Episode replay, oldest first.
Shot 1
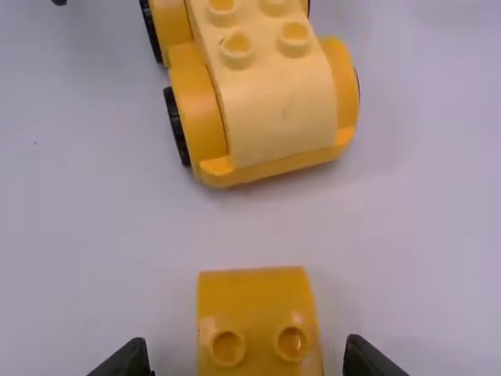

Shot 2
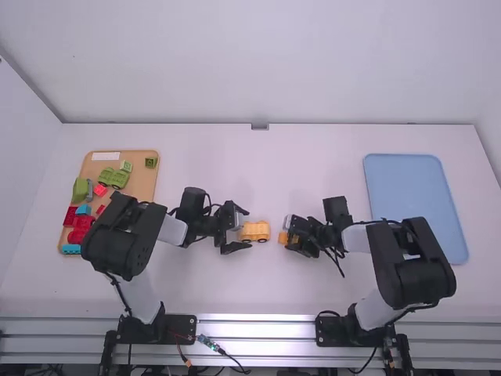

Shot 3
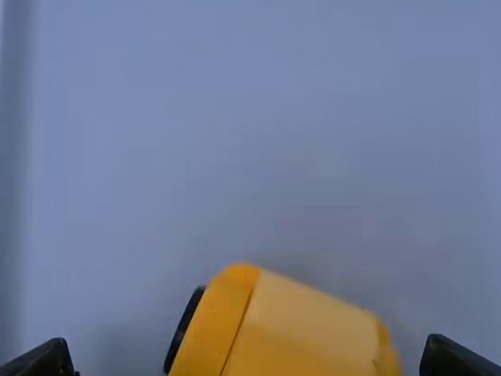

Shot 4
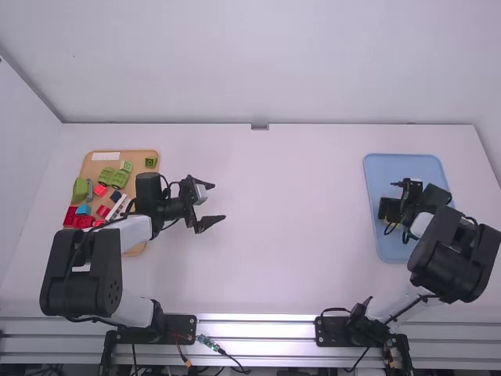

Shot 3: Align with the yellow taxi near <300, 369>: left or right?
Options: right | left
right
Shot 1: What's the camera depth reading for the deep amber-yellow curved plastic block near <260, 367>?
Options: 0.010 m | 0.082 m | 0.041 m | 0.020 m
0.082 m
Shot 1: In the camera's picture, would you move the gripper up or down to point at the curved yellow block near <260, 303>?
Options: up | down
up
